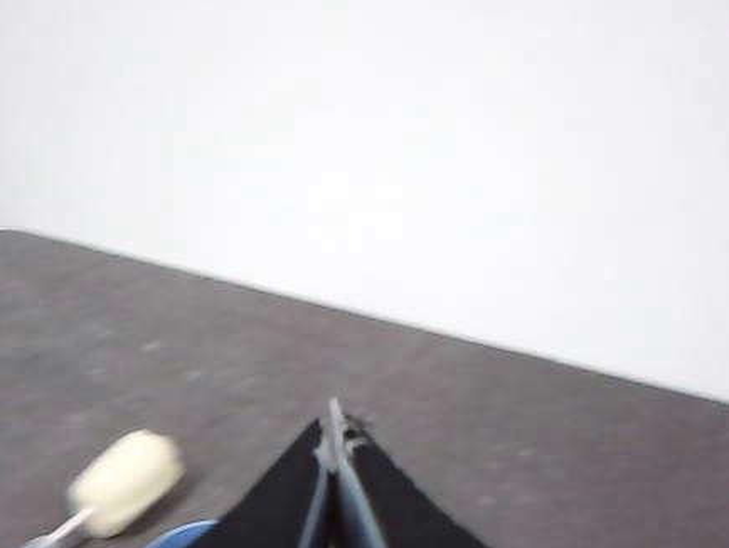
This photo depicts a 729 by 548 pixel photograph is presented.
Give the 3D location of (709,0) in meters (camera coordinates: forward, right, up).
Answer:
(0.669, 0.294, 0.233)

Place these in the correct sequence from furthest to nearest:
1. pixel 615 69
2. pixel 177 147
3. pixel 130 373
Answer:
pixel 177 147, pixel 130 373, pixel 615 69

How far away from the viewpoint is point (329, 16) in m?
0.798

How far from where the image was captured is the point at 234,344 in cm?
84.2

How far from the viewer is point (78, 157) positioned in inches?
39.19

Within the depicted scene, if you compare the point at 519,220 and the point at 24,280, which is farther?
the point at 24,280

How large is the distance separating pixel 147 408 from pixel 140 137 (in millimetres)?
383

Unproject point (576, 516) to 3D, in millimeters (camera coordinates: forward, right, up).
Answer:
(625, 173, -199)

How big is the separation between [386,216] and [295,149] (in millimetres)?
131

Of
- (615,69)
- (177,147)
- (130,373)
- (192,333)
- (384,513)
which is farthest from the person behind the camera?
(177,147)

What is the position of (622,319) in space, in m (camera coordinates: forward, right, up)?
(0.810, 0.270, -0.048)

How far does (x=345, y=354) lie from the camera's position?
84.1 cm

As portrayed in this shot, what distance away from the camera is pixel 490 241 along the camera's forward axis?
0.830 m

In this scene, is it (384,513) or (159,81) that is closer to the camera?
(384,513)

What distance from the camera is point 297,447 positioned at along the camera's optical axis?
4.57 inches

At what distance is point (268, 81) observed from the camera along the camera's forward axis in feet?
2.798

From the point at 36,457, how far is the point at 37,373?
0.140 meters

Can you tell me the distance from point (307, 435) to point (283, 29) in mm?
765

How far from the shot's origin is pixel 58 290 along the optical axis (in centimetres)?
93.4

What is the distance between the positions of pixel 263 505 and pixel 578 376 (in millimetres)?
781

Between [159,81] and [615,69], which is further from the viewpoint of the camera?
[159,81]

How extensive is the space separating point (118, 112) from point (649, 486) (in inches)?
28.71

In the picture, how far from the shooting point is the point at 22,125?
100.5cm
